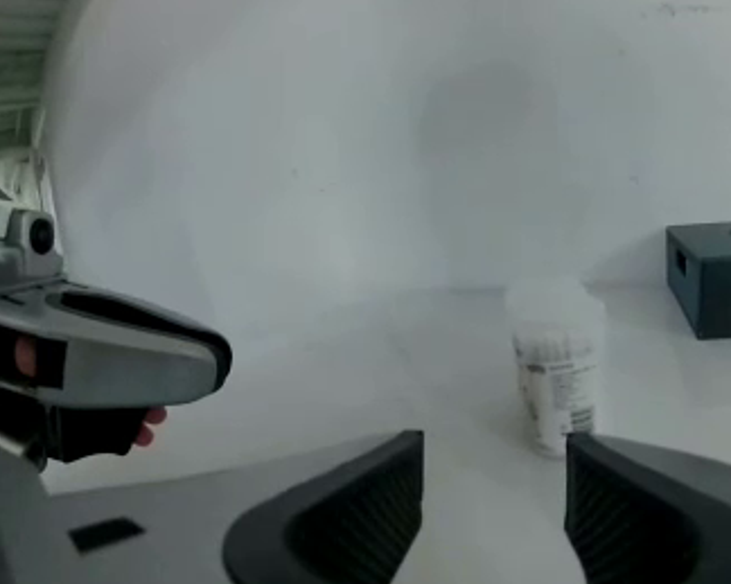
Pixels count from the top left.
Q1. Need depth of the spot at column 677, row 89 from the camera.
[A] 21.5 cm
[B] 101.3 cm
[C] 46.6 cm
A1. [A]

Q2. Please tell me whether the spot at column 623, row 172 or the wall located at column 330, row 89 is farther from the camera.
[A] the wall located at column 330, row 89
[B] the spot at column 623, row 172
A2. [A]

Q3. Which is farther from the spot the photo was taken from, the spot at column 632, row 127 or the spot at column 497, row 443?
[A] the spot at column 632, row 127
[B] the spot at column 497, row 443
A3. [A]

Q4. Which object has the greater depth, the spot at column 186, row 251 or the spot at column 506, row 12?
[A] the spot at column 186, row 251
[B] the spot at column 506, row 12
A4. [A]

Q5. Estimate the camera's range to the spot at column 641, row 319.
[A] 45.0 cm
[B] 24.1 cm
A5. [B]

